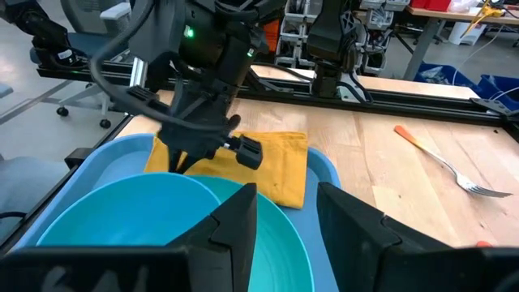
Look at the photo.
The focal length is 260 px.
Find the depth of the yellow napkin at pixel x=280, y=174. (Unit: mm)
366 mm
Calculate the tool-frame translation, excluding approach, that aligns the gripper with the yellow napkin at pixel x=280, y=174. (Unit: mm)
right 15 mm and down 109 mm
